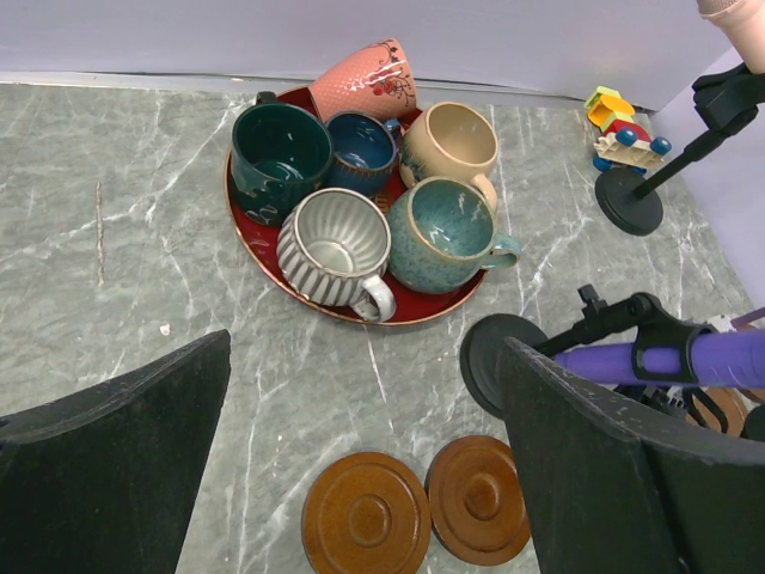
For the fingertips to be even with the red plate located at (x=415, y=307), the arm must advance 0.21 meters.
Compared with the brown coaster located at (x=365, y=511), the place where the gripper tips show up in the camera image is higher.
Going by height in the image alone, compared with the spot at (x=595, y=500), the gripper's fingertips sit higher.
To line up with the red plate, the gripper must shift right.
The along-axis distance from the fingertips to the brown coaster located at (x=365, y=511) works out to 0.02 meters.
